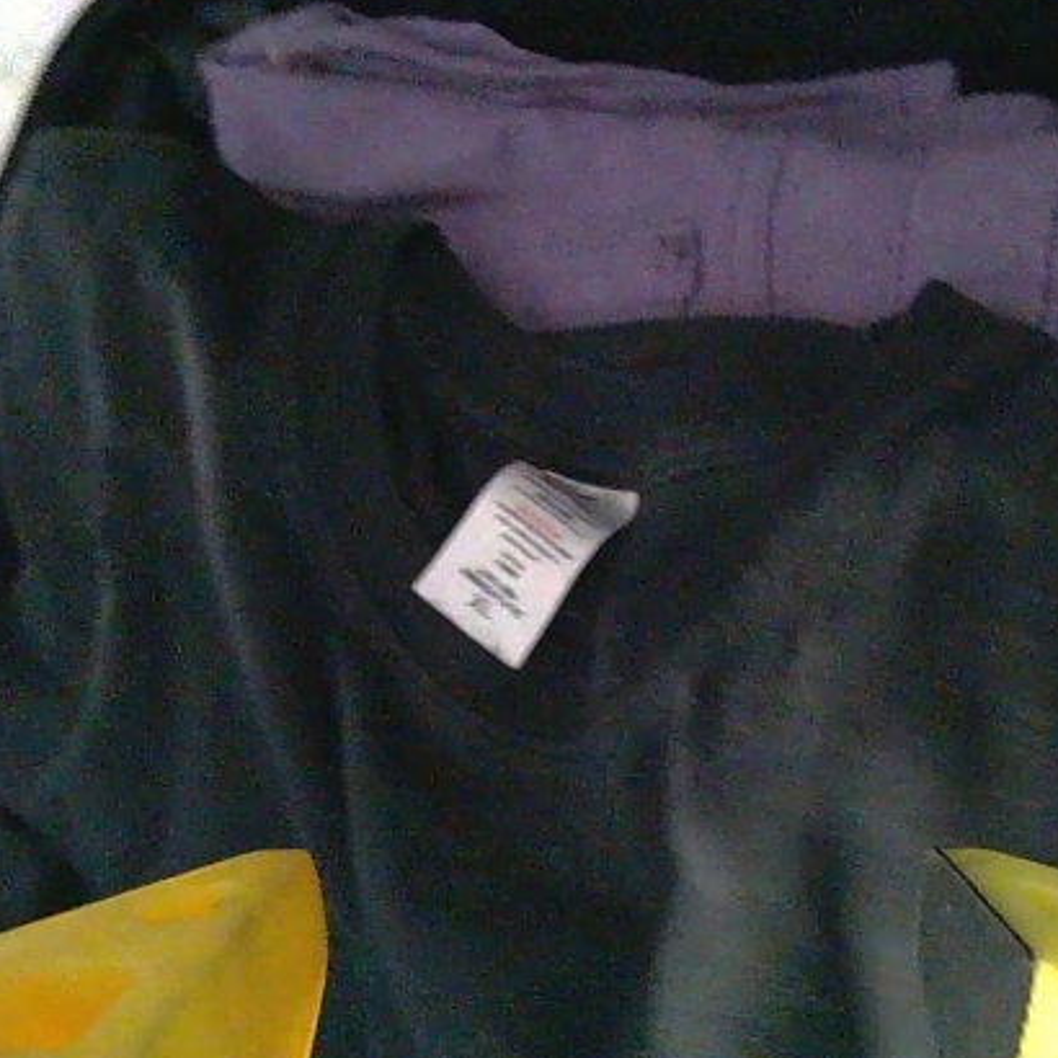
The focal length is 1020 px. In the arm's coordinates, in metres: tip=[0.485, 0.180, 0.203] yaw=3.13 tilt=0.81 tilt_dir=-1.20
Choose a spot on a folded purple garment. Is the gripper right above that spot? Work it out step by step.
Folded purple garment: at (672, 184)
Spot straight below the gripper: (819, 859)
Offset right in the image ~ -0.030 m
Offset up in the image ~ 0.158 m
Image right, in the arm's axes = (cos(yaw), sin(yaw)) = (cos(3.13), sin(3.13)) = (-1.000, 0.012)
Image up, in the arm's axes = (-sin(yaw), cos(yaw)) = (-0.012, -1.000)
Move = offset right * image right + offset up * image up = -0.030 * (-1.000, 0.012) + 0.158 * (-0.012, -1.000) = (0.028, -0.158) m
New position = tip + move = (0.485, 0.180) + (0.028, -0.158) = (0.513, 0.022) m
Length of the move = sqrt(0.028**2 + (-0.158)**2) = 0.160 m
Lined up (within 0.02 m)? 0.160 >= 0.02, so no
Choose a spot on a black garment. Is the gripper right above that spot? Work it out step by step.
Black garment: at (256, 543)
Spot straight below the gripper: (819, 859)
Offset right in the image ~ -0.124 m
Offset up in the image ~ 0.069 m
Image right, in the arm's axes = (cos(yaw), sin(yaw)) = (cos(3.13), sin(3.13)) = (-1.000, 0.012)
Image up, in the arm's axes = (-sin(yaw), cos(yaw)) = (-0.012, -1.000)
Move = offset right * image right + offset up * image up = -0.124 * (-1.000, 0.012) + 0.069 * (-0.012, -1.000) = (0.123, -0.070) m
New position = tip + move = (0.485, 0.180) + (0.123, -0.070) = (0.608, 0.110) m
Length of the move = sqrt(0.123**2 + (-0.070)**2) = 0.142 m
Lined up (within 0.02 m)? 0.142 >= 0.02, so no
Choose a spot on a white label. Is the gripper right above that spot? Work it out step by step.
White label: at (519, 558)
Spot straight below the gripper: (819, 859)
Offset right in the image ~ -0.063 m
Offset up in the image ~ 0.062 m
Image right, in the arm's axes = (cos(yaw), sin(yaw)) = (cos(3.13), sin(3.13)) = (-1.000, 0.012)
Image up, in the arm's axes = (-sin(yaw), cos(yaw)) = (-0.012, -1.000)
Move = offset right * image right + offset up * image up = -0.063 * (-1.000, 0.012) + 0.062 * (-0.012, -1.000) = (0.062, -0.063) m
New position = tip + move = (0.485, 0.180) + (0.062, -0.063) = (0.547, 0.117) m
Length of the move = sqrt(0.062**2 + (-0.063)**2) = 0.088 m
Lined up (within 0.02 m)? 0.088 >= 0.02, so no
